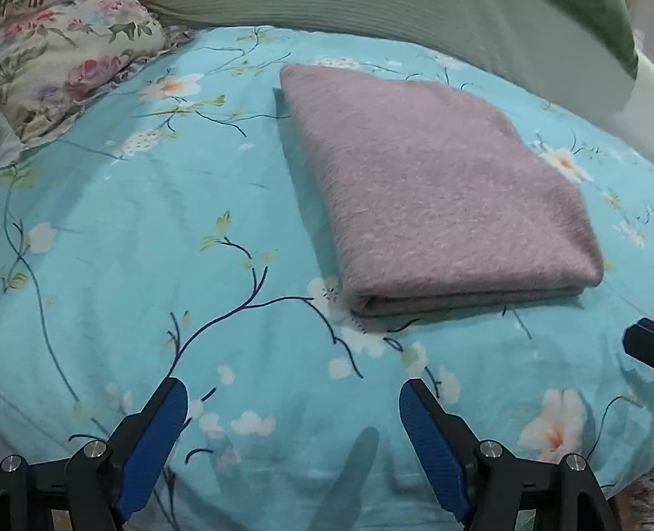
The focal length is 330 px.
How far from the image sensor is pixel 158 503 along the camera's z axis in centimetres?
10.1

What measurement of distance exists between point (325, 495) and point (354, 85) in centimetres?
32.8

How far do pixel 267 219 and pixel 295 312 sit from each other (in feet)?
0.24

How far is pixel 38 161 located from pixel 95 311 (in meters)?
0.25

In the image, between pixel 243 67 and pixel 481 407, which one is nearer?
pixel 481 407

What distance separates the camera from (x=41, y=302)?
0.460 feet

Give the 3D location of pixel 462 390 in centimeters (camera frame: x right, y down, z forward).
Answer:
(6.7, 5.9, 14.1)

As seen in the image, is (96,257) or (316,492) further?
(96,257)

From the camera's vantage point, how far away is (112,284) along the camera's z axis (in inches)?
6.17

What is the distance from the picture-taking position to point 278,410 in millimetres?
128

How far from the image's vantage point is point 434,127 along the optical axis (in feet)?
0.79

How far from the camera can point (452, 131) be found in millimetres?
243

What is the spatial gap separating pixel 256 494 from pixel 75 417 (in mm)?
92

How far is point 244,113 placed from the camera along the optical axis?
31.2 centimetres

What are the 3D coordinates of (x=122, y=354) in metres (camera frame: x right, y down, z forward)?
(-0.098, 0.042, 0.131)

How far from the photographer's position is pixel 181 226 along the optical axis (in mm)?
193

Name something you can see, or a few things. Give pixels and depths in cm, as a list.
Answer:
- blue floral bedsheet (115, 236): 18.2 cm

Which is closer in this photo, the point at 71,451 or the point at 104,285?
the point at 71,451
